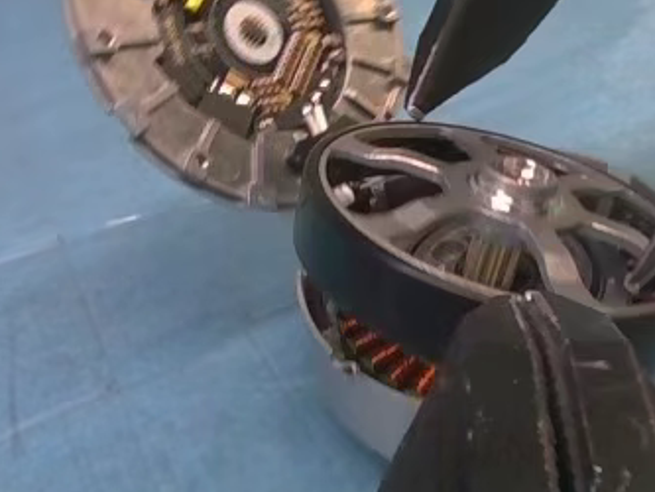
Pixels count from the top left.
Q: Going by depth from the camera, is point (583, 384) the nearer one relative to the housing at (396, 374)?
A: yes
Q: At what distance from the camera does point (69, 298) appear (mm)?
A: ~241 mm
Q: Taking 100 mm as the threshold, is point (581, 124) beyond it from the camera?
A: yes
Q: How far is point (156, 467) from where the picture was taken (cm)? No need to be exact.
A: ~19 cm
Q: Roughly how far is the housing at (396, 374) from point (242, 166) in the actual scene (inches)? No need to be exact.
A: ~3 in
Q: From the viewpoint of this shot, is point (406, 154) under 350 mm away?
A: yes
